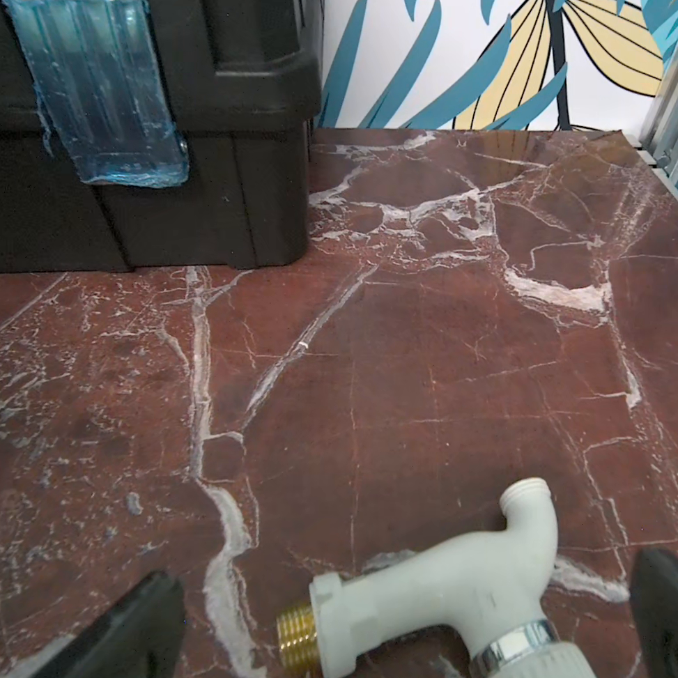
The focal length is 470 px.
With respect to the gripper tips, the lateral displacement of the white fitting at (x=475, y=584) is two centimetres right.
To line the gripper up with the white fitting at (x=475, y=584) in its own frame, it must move six centimetres down.
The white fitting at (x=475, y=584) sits sixteen centimetres from the camera.
